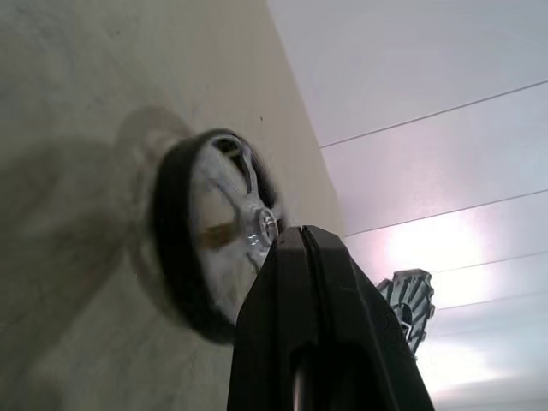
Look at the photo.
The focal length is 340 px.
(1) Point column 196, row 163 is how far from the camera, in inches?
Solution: Roughly 5.3 in from the viewpoint.
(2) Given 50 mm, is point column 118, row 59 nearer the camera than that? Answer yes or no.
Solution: No
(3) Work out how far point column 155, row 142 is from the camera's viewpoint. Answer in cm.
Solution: Around 13.0 cm.
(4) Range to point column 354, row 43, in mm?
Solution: Its depth is about 546 mm.
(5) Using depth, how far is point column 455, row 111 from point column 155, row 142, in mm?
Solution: I'd say 673 mm.
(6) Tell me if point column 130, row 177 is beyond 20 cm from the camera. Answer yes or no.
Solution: No
